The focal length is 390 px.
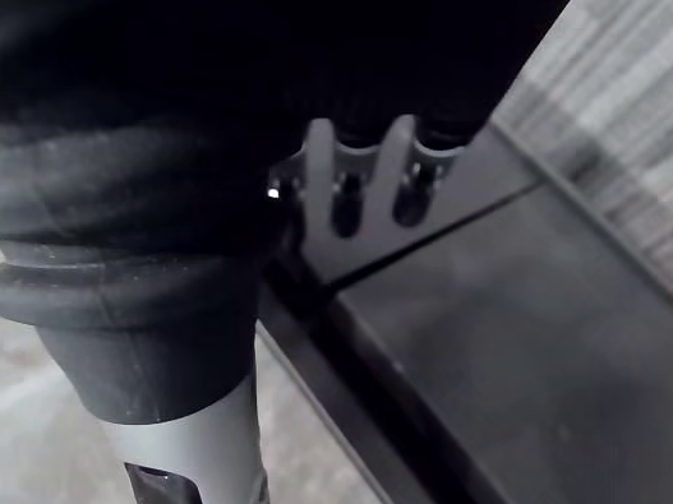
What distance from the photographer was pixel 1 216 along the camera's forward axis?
0.160 ft

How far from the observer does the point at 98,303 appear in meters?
0.055

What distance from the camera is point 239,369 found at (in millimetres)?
72

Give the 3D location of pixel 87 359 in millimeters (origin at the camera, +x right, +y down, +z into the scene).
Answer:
(-42, 18, 62)

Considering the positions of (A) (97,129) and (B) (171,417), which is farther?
(B) (171,417)

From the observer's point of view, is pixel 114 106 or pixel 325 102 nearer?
pixel 114 106

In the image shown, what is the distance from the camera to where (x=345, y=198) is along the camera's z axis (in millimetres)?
165

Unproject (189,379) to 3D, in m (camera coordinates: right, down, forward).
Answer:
(-0.026, 0.022, 0.065)

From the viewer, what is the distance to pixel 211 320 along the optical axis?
60mm

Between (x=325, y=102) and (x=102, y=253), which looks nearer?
(x=102, y=253)

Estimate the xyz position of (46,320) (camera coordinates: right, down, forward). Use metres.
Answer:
(-0.044, 0.011, 0.057)

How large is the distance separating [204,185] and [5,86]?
0.89 inches

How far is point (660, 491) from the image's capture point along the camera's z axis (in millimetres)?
235

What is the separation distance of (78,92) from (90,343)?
0.126 ft

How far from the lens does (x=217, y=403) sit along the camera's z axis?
0.073m

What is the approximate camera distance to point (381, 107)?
0.085 m

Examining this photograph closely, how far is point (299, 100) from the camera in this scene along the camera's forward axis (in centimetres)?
7.0

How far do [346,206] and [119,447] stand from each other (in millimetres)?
121

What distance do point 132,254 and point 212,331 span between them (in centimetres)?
1.7

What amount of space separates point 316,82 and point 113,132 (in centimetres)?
3.6

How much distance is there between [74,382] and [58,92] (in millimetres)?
52
